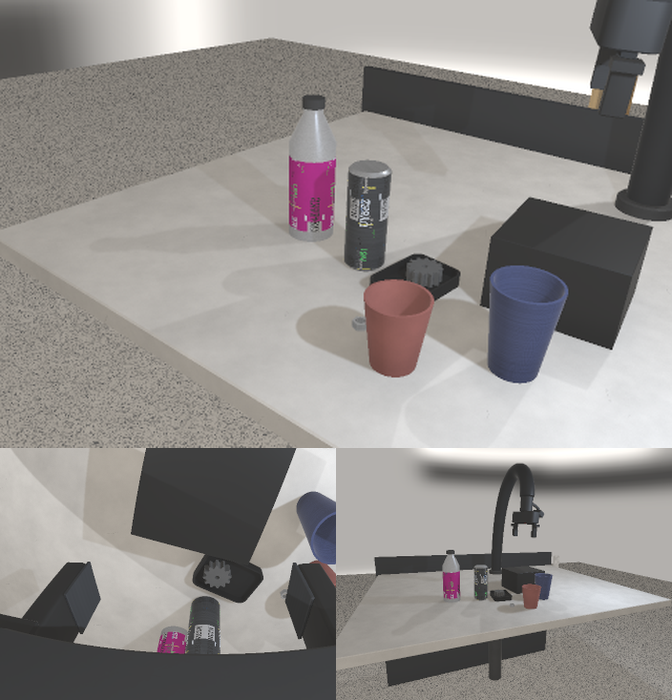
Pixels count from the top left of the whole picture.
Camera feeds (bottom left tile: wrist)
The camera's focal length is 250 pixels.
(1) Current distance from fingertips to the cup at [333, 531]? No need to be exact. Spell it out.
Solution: twenty-seven centimetres
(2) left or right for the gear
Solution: right
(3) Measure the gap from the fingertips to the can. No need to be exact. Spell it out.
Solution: twenty-eight centimetres
